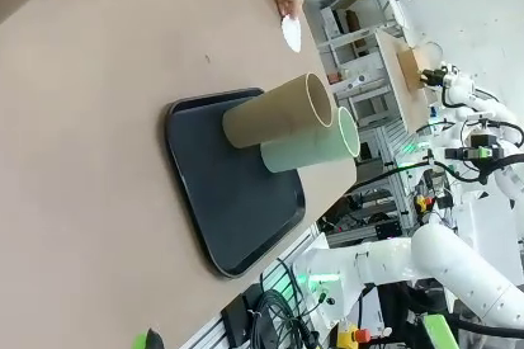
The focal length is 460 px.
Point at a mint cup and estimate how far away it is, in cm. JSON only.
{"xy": [331, 144], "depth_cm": 72.8}
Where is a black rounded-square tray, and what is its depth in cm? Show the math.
Position in the image: (244, 204)
Endpoints: (206, 96), (265, 251)
Apparent size = sqrt((265 - 206)^2 + (251 - 96)^2) = 166 px
True size: about 26.3 cm
Distance = focal length * true size / apparent size = 460 * 26.3 / 166 = 72.9 cm
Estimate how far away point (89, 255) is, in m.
0.45
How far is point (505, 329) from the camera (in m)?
0.89
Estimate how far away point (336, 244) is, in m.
2.76
